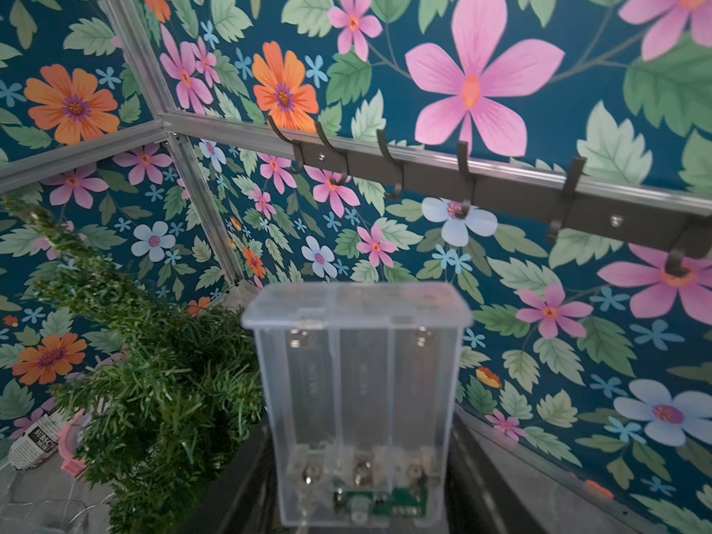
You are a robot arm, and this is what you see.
(1) Not the pixel distance, the real one: how far is pixel column 352, row 449 from pixel column 191, row 393?
[A] 0.407 metres [B] 0.203 metres
Solution: B
(2) How far away does pixel column 459, row 50 sit from the point where this was shot?
[A] 0.149 metres [B] 0.243 metres
Solution: B
(3) Is pixel column 191, row 393 or pixel column 311, row 425 the nearer one?
[A] pixel column 311, row 425 [B] pixel column 191, row 393
Solution: A
(4) distance from camera to pixel column 581, row 515?
[A] 0.887 metres [B] 0.190 metres [C] 0.411 metres [D] 0.088 metres
Solution: C
(5) What distance is pixel column 698, row 170 from the camera at?
[A] 0.101 metres [B] 0.198 metres [C] 0.052 metres [D] 0.387 metres
Solution: B
(6) Camera-to-pixel column 276, row 478 range?
[A] 0.039 metres [B] 0.018 metres [C] 0.085 metres [D] 0.008 metres
Solution: C
(7) distance camera pixel column 352, row 449
[A] 0.081 metres [B] 0.055 metres
Solution: A
(8) What's the straight distance from pixel column 276, row 478 over to pixel column 459, row 50?
[A] 0.628 metres [B] 0.136 metres [C] 0.293 metres
Solution: C
